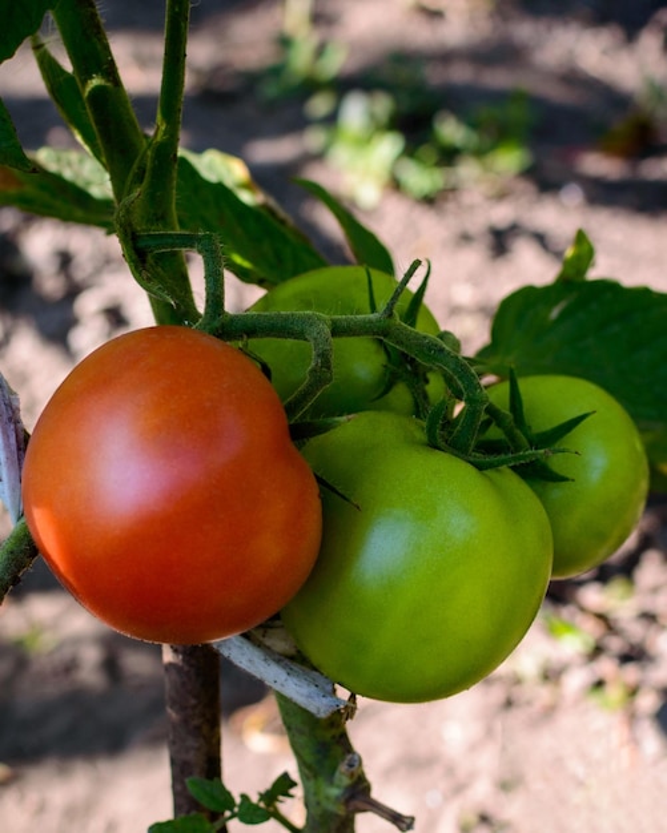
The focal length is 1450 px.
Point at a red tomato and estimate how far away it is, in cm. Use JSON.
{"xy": [172, 489], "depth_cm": 33.2}
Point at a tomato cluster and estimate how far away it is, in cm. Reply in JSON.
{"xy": [342, 550], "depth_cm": 37.0}
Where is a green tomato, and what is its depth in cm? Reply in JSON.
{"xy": [416, 563], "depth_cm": 36.4}
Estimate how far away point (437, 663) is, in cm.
37.3
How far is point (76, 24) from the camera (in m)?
0.398
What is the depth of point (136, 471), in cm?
33.1
